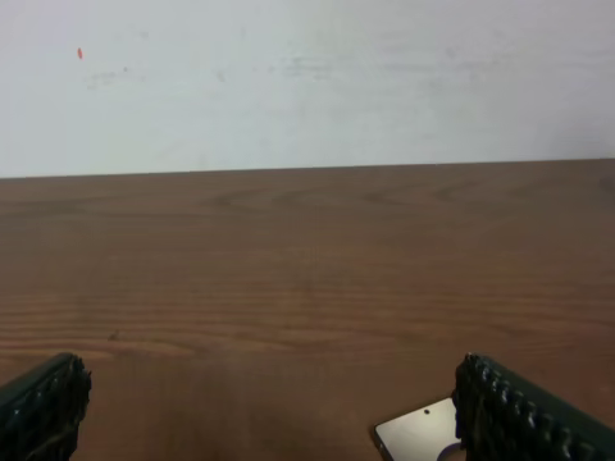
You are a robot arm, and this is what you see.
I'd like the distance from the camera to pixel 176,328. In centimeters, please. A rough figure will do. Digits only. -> 33
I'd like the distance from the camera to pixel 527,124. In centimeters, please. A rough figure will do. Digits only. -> 65
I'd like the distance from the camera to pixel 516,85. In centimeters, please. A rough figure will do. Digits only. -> 61
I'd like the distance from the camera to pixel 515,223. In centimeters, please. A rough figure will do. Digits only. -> 50
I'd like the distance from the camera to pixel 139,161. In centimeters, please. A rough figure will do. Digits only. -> 58
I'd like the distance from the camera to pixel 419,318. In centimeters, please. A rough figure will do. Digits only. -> 36
